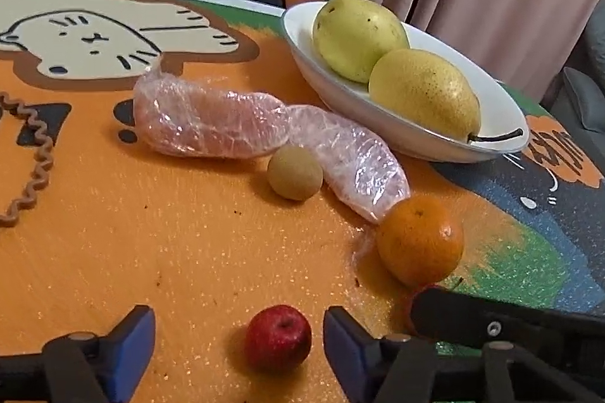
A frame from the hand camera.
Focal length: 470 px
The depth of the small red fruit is 16 cm.
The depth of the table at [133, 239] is 20 cm.
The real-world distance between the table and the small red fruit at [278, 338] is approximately 8 cm.
